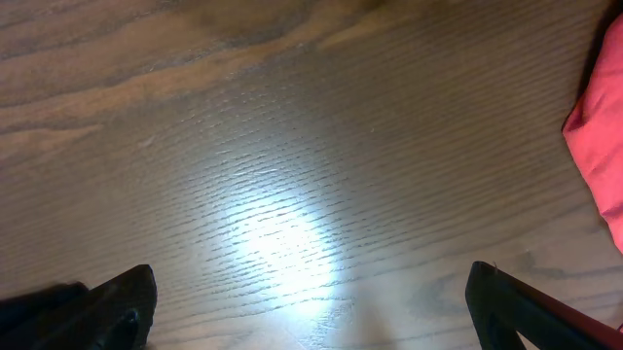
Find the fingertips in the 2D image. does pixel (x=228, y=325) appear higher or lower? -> lower
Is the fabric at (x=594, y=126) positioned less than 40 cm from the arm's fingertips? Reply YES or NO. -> YES
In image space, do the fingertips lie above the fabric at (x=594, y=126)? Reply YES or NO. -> NO
